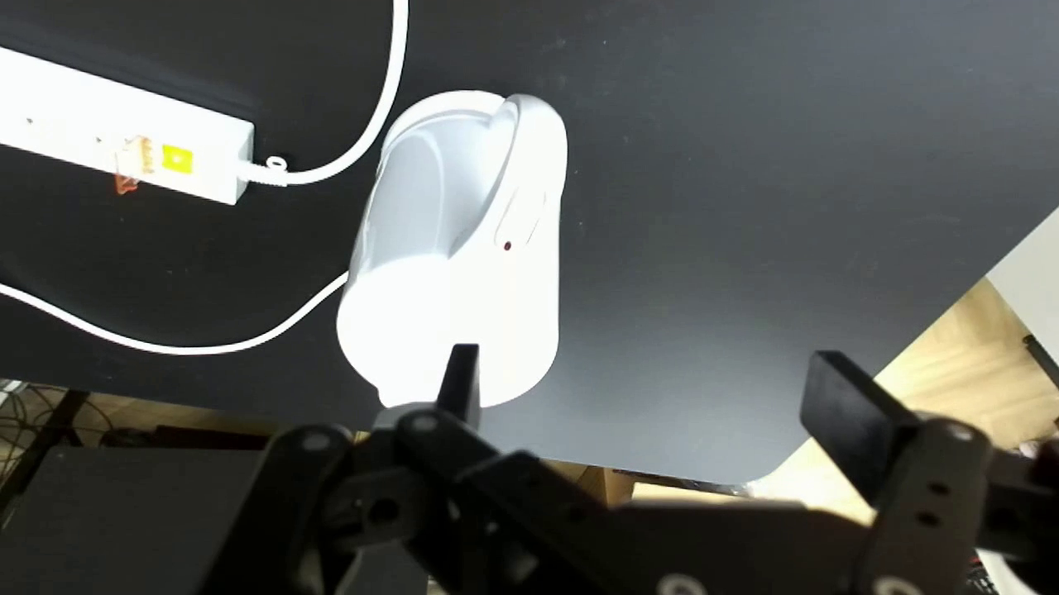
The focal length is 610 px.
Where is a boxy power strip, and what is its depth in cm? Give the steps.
Position in the image: (79, 118)
Endpoints: (106, 172), (132, 87)
Size in pixels = sqrt((132 - 106)**2 + (172 - 87)**2) = 89 px
Physical size ~ 6.1 cm
Distance from the camera = focal length * physical size / size in pixels = 610 * 6.1 / 89 = 41.8 cm
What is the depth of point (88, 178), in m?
0.468
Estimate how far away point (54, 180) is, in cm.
46.8
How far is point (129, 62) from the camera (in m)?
0.405
